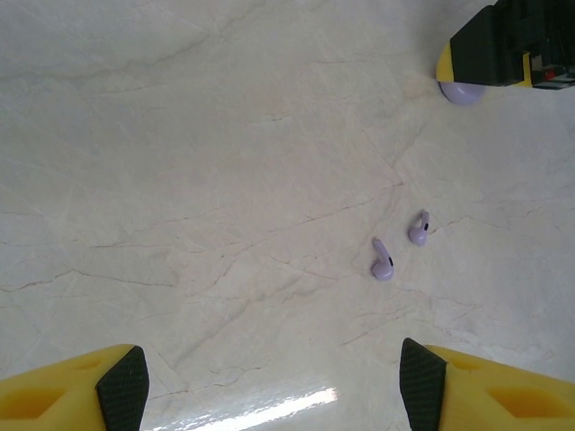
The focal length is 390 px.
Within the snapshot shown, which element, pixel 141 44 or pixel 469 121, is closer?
pixel 141 44

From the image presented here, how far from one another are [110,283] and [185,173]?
0.085 m

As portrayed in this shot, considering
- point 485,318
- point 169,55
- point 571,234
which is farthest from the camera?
point 571,234

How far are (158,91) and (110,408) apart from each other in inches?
8.84

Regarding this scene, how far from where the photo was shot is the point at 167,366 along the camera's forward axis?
23.7 centimetres

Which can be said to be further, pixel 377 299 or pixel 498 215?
pixel 498 215

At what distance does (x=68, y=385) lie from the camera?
0.067 m

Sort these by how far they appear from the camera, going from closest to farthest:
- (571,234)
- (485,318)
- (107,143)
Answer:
(107,143)
(485,318)
(571,234)

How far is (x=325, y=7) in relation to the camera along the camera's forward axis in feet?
1.064

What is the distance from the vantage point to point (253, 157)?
0.918 feet

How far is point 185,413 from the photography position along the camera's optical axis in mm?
238

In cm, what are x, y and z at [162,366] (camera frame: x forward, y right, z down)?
(23.5, -7.8, 9.5)

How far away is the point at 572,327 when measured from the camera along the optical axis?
1.397ft

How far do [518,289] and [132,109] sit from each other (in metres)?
0.392

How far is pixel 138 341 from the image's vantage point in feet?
0.758

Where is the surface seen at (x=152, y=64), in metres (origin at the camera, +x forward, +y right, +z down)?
(0.254, -0.091, -0.101)

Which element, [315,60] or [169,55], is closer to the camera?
[169,55]

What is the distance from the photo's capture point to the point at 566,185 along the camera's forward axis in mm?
451

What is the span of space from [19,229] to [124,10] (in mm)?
156

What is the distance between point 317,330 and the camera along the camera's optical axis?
11.28 inches

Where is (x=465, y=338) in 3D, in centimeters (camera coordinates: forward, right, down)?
(35.3, 16.2, 11.2)

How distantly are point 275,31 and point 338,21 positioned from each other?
0.211 feet

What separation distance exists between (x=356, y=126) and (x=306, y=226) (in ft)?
0.323
